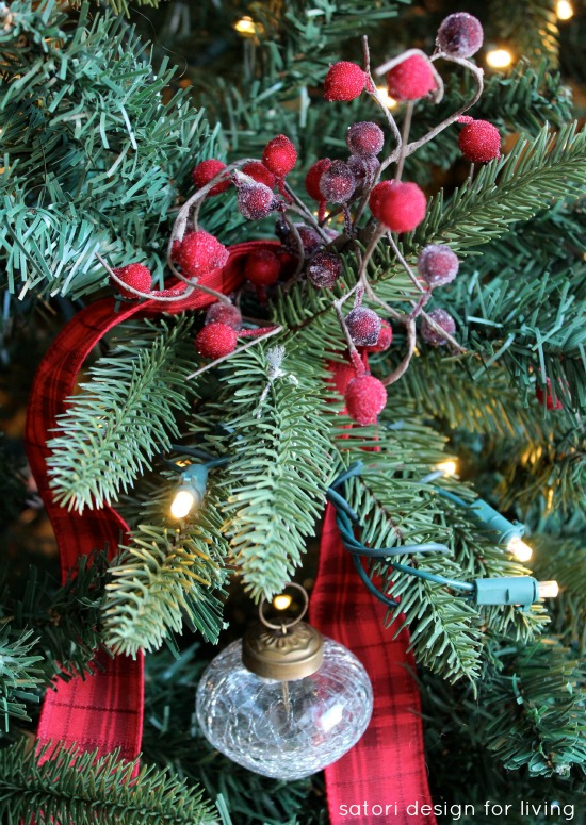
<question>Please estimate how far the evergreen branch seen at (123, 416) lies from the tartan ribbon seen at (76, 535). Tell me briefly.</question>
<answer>About 7.1 centimetres.</answer>
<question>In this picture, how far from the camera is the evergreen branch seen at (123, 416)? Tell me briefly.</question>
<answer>Around 42.0 centimetres.</answer>
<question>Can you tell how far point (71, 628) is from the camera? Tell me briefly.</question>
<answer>45.0 centimetres, roughly.</answer>
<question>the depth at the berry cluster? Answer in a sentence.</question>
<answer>The camera is 42.4 centimetres from the berry cluster.</answer>
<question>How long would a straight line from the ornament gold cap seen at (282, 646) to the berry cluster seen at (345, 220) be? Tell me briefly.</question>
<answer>approx 16.0 centimetres</answer>
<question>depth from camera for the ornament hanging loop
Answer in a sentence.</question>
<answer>The depth is 46.3 centimetres.</answer>
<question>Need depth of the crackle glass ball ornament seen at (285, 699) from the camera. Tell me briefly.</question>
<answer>Depth: 45.8 centimetres.</answer>
